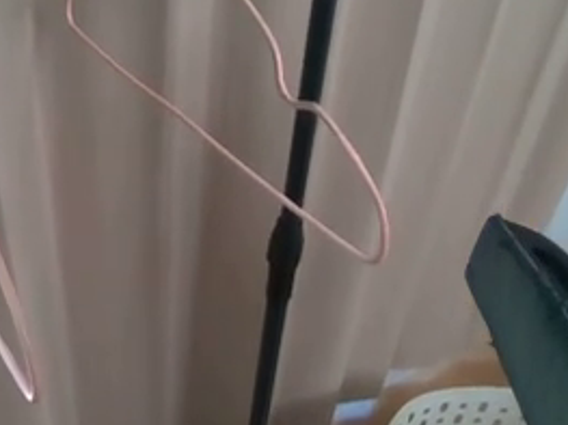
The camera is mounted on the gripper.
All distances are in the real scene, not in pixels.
Q1. How far is pixel x=249, y=365 away from pixel x=445, y=242?
A1. 48.0 centimeters

Q2. From the camera, how far is pixel x=249, y=365?
A2. 120.2 centimeters

Q3. From where this photo was taken, how far away is pixel x=143, y=7?
A3. 71.0 centimeters

Q4. Estimate the distance between the camera and pixel x=286, y=89.
A4. 90.7 centimeters

Q5. What's farther from the viewpoint: pixel x=337, y=139 or pixel x=445, y=242?
A5. pixel x=445, y=242

